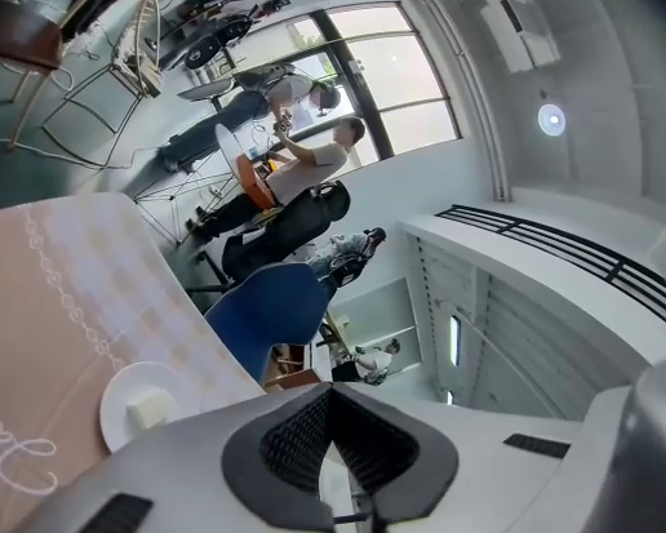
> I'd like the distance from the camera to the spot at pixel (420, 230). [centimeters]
291.1 centimeters
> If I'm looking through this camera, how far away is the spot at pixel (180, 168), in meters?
1.328 meters
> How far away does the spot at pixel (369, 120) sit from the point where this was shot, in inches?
121.5 inches
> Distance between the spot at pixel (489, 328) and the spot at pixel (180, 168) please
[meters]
3.913 meters
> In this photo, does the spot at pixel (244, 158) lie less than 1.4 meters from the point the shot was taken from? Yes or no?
yes
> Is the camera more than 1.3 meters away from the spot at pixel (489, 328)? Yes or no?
yes
